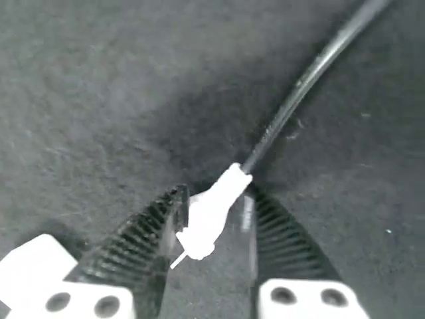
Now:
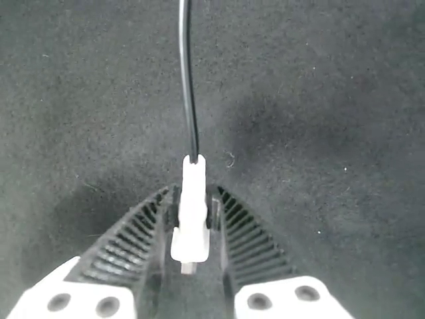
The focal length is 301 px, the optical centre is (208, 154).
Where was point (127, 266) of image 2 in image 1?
moved
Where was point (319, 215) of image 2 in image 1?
[396, 212]
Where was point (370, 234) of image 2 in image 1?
out of view
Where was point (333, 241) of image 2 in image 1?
[401, 242]
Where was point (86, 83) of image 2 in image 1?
out of view
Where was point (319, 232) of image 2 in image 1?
[388, 231]
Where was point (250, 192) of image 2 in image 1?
[308, 174]
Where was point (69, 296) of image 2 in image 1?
on the gripper
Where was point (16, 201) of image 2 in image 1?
out of view
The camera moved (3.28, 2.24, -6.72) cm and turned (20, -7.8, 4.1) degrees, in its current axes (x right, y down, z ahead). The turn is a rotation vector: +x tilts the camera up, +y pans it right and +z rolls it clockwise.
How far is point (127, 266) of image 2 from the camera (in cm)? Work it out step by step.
Match in image 1: it moved, so can't triangulate
Depth ≈ 8.5 cm
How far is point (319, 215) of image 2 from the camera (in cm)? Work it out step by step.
Match in image 1: (396, 212)
Lens distortion: small
Corrected for the turn = (396, 212) rotated by (-20, 7.8, -4.1) degrees = (502, 329)
Parallax in x = 502 - 319 = 183 px
Pixels from centre = 502 - 208 = 294 px
Depth = (focal length × move right - pixels from centre × move ahead) / parallax = (301 × 3.28 - 294 × (-6.72)) / 183 = (987.28 - (-1975.68)) / 183 = 2962.96 / 183 = 16.2 cm
